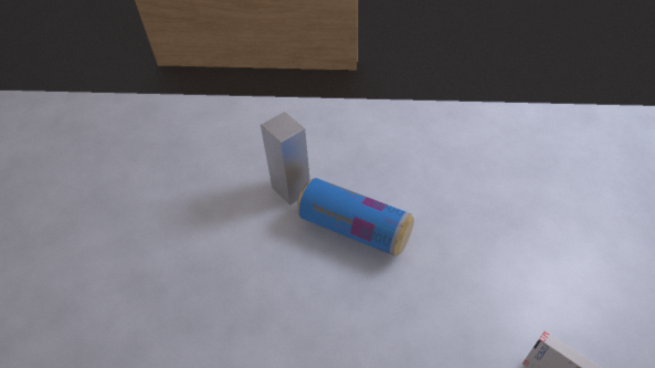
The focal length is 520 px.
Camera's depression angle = 48 deg
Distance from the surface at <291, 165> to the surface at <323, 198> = 5.6 cm
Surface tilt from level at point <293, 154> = 90 deg
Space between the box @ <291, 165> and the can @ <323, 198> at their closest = 1.2 cm
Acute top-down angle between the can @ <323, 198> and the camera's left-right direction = 28 deg
